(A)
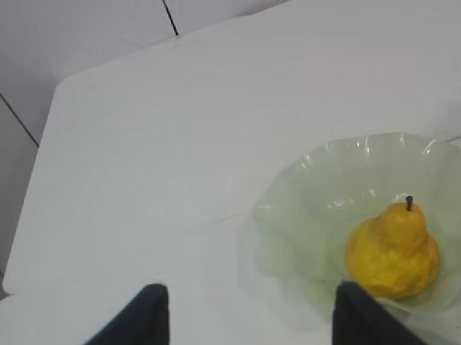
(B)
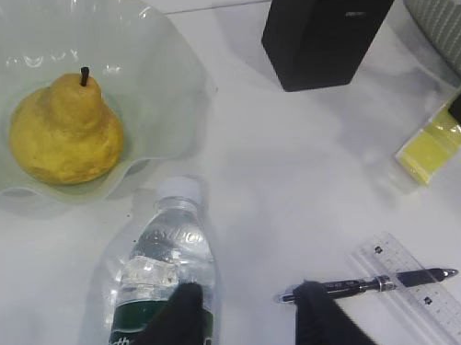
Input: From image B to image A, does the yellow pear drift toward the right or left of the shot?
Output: Right.
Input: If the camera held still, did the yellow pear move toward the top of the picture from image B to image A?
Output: No.
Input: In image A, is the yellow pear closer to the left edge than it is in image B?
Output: No.
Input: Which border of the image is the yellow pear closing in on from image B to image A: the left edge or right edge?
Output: Right edge.
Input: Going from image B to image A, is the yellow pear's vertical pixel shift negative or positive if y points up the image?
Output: Negative.
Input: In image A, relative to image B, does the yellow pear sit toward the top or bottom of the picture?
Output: Bottom.
